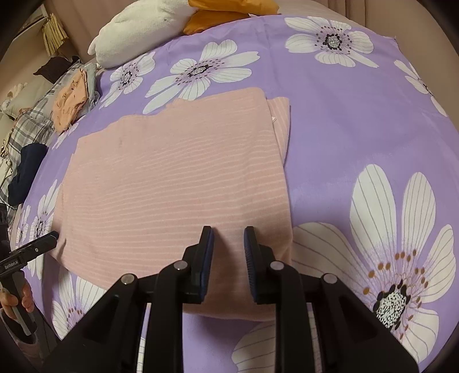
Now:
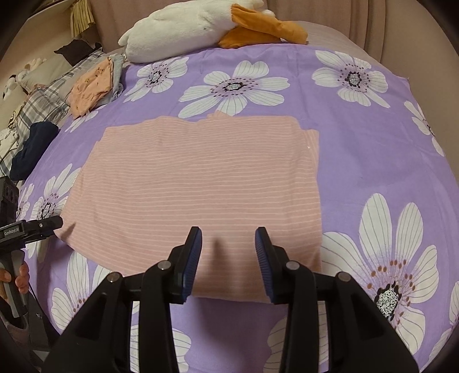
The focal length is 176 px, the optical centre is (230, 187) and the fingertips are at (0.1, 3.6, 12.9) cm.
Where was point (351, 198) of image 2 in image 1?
[336, 175]
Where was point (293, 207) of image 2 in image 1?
[250, 197]
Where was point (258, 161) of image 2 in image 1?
[209, 146]
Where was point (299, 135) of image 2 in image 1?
[263, 106]
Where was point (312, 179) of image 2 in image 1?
[274, 157]
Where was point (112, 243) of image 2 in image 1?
[84, 254]
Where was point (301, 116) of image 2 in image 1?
[270, 87]
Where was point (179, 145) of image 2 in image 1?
[136, 143]
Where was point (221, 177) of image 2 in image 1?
[170, 170]
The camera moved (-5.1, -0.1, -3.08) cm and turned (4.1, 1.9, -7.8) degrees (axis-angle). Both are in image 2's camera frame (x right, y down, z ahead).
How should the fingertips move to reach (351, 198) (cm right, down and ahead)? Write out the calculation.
In image 1: (336, 175)
Lens distortion: too large to triangulate
Estimated depth ≈ 17.0 cm
Right of the camera ≈ 14.1 cm
Down from the camera ≈ 1.2 cm
From the fingertips = (right, down, depth) - fingertips = (14.1, 1.2, 17.0) - (0.1, 3.6, 12.9) = (14.0, -2.4, 4.1) cm
Would the fingertips close on that exact spot? no
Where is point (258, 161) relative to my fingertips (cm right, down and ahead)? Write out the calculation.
In image 1: (209, 146)
Lens distortion: small
With the camera's turn undone = (209, 146) rotated by (-4.1, -1.9, 7.8) degrees = (208, 156)
Shift in x = 208 - 258 = -50 px
Pixels from centre = 208 - 230 = -22 px
Depth = (focal length · move right - pixels from centre · move ahead) / shift = (176 · (-5.1) - (-22) · (-3.08)) / (-50) = (-897.6 - 67.76) / (-50) = -965.36 / (-50) = 19.3 cm
Right of the camera = (x - centre x) · depth / focal length = (258 - 230) · 19.3 / 176 = 3.1 cm
Down from the camera = (y - centre y) · depth / focal length = (161 - 187) · 19.3 / 176 = -2.9 cm
From the fingertips = (right, down, depth) - fingertips = (3.1, -2.9, 19.3) - (0.1, 3.6, 12.9) = (3.0, -6.5, 6.4) cm
Would the fingertips close on that exact spot? no
